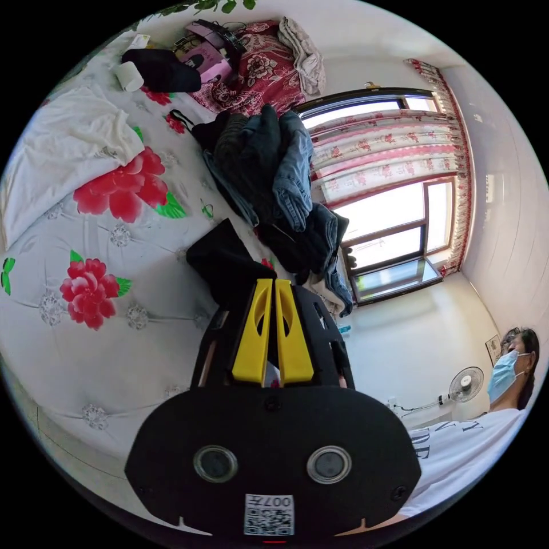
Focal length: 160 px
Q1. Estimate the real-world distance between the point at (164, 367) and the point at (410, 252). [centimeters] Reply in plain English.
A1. Between the point at (164, 367) and the point at (410, 252), the distance is 358 centimeters.

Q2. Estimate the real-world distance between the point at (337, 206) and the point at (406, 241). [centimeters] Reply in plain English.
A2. Between the point at (337, 206) and the point at (406, 241), the distance is 167 centimeters.

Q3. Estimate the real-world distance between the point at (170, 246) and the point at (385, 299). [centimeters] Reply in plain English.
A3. Between the point at (170, 246) and the point at (385, 299), the distance is 317 centimeters.

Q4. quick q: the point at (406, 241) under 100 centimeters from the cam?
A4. No.

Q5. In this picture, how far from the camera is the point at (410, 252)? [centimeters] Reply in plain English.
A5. The point at (410, 252) appears at a camera distance of 241 centimeters.

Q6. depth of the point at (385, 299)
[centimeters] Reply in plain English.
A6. The point at (385, 299) lies at roughly 253 centimeters from the camera.

